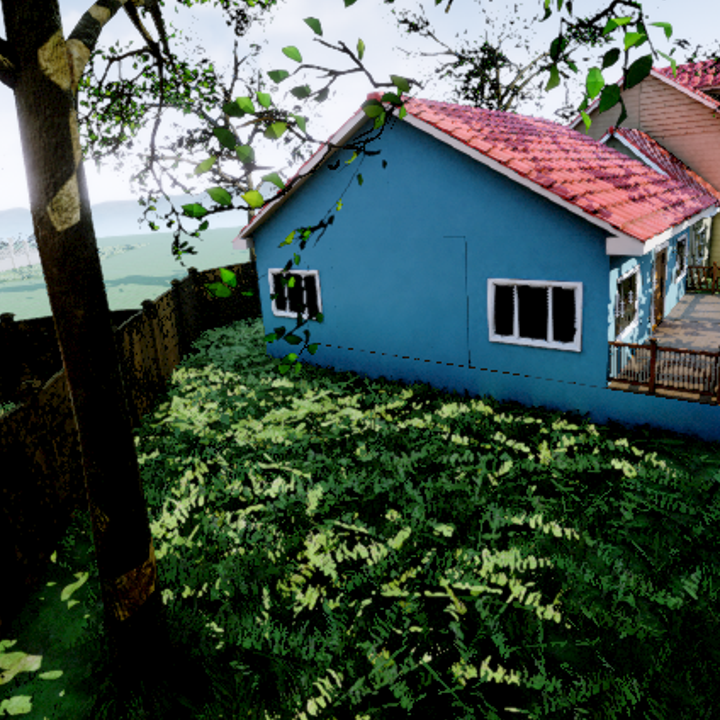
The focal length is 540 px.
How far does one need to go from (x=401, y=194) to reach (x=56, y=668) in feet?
33.9

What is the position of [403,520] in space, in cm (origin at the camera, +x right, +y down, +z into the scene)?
(66, 237, 837)

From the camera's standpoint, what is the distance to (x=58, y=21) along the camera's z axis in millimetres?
4040

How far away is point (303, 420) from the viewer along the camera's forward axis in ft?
41.5

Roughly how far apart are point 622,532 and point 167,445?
845 cm

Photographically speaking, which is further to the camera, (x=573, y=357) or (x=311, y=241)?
(x=311, y=241)

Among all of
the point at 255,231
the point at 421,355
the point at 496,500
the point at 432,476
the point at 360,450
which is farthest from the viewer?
the point at 255,231

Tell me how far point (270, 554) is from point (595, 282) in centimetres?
752

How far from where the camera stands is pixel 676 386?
1053cm

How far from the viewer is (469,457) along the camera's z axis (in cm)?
992

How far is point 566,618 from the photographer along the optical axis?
20.3 feet

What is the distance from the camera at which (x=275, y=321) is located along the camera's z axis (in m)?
16.3

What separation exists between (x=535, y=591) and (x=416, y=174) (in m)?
8.65

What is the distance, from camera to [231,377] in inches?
616

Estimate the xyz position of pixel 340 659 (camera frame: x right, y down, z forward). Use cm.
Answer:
(-20, 313, 603)

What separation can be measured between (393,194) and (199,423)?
6.84 meters

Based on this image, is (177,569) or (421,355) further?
(421,355)

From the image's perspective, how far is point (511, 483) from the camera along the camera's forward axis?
896cm

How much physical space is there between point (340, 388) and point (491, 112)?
8994mm

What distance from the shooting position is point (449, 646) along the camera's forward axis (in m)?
6.47

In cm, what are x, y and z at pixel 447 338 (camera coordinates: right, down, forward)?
(207, -54, 1274)

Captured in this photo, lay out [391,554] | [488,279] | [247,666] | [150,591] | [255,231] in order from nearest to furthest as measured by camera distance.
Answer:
[150,591], [247,666], [391,554], [488,279], [255,231]

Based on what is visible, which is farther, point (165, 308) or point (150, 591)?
point (165, 308)
